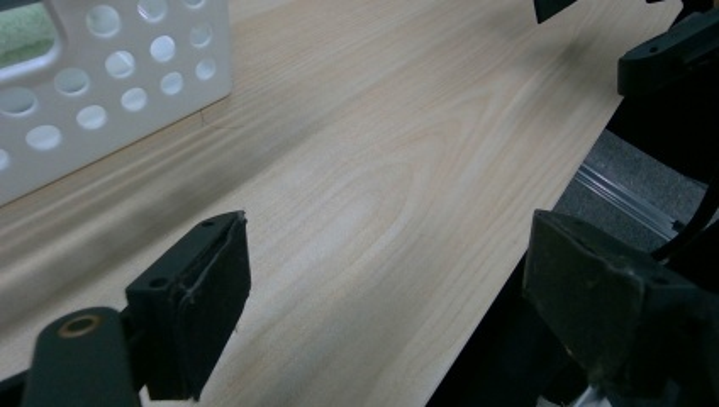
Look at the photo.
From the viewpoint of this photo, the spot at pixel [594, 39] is 273 millimetres away.
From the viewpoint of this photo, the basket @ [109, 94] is 123 millimetres away.
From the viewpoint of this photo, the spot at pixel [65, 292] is 113 millimetres away.
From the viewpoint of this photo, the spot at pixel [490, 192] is 172 millimetres away.
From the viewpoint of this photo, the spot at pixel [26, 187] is 125 millimetres away.
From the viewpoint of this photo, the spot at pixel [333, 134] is 172 millimetres away.
